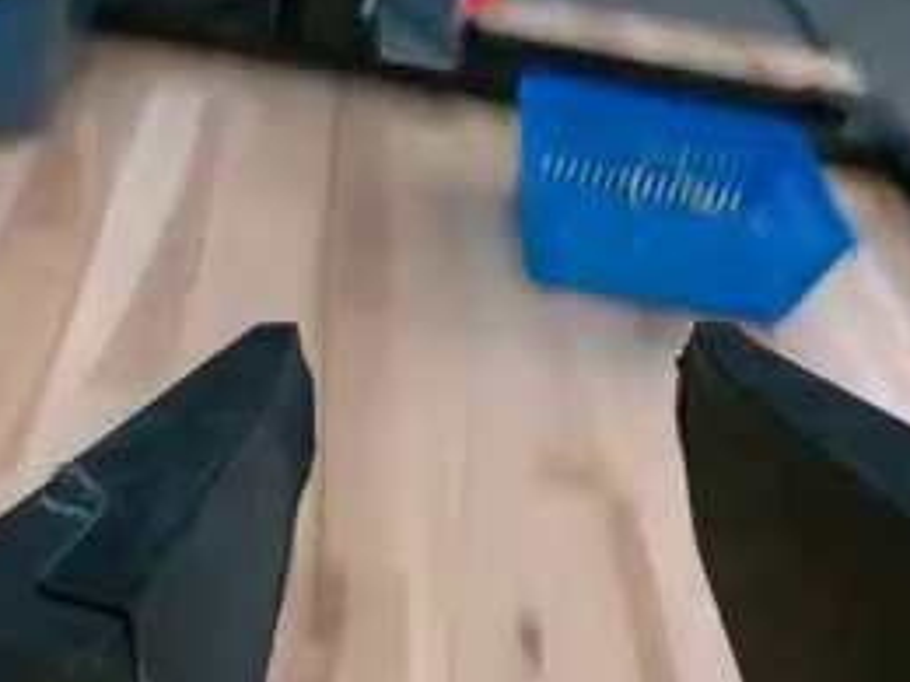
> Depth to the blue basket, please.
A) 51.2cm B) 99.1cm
A)
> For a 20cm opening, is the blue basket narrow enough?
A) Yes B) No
A)
